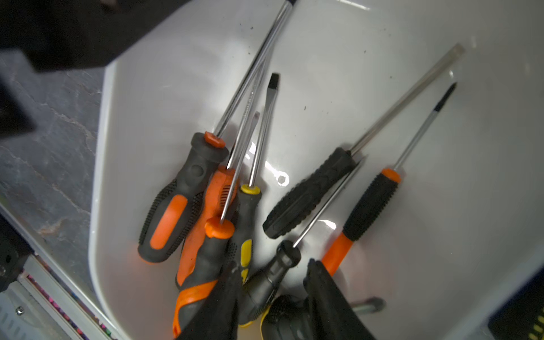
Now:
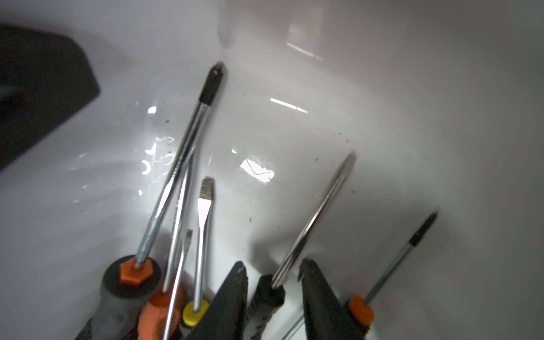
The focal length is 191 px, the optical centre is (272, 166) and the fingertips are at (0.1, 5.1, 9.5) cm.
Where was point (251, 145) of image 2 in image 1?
[310, 51]
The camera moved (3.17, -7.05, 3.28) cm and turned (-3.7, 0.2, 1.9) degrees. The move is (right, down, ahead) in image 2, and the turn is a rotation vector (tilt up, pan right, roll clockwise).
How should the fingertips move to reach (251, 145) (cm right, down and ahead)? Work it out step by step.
Match in image 1: (310, 51)
Lens distortion: small, but non-square pixels can throw off triangulation
Estimated depth ≈ 8.8 cm
Right of the camera = (x - centre x) * depth / focal length = (251 - 272) * 8.8 / 191 = -1.0 cm
Down from the camera = (y - centre y) * depth / focal length = (145 - 166) * 8.8 / 191 = -1.0 cm
From the fingertips = (right, down, depth) - fingertips = (-1.0, -1.0, 8.8) - (0.1, 5.1, 9.5) = (-1.1, -6.1, -0.7) cm
Would closing now pinch that exact spot? no
